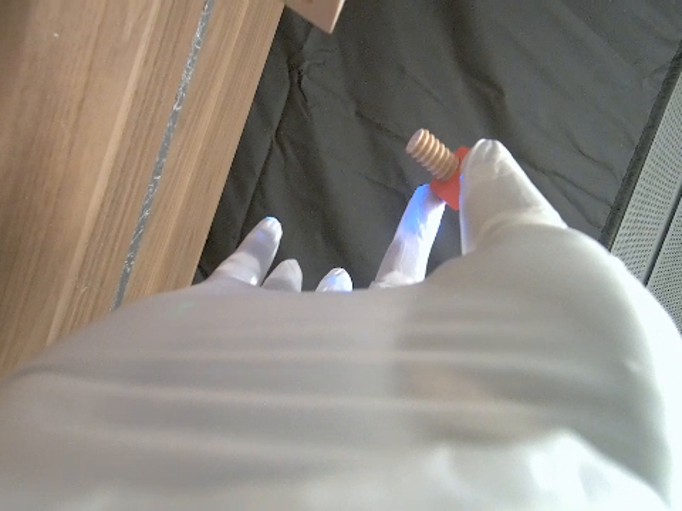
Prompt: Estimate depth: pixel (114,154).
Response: 0.239 meters

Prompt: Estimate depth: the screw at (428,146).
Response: 0.123 meters

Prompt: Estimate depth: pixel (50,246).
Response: 0.207 meters

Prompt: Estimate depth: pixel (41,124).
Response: 0.172 meters

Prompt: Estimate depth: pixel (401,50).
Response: 0.608 meters

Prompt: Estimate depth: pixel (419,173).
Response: 0.630 meters

